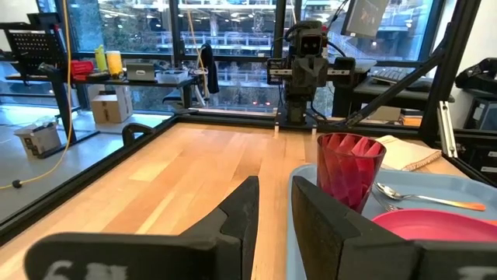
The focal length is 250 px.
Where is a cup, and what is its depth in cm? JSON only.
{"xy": [347, 183], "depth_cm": 33.0}
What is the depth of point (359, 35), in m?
1.128
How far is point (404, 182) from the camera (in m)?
0.467
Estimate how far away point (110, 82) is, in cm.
197.3
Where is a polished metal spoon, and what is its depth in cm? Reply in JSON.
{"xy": [387, 190], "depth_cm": 43.0}
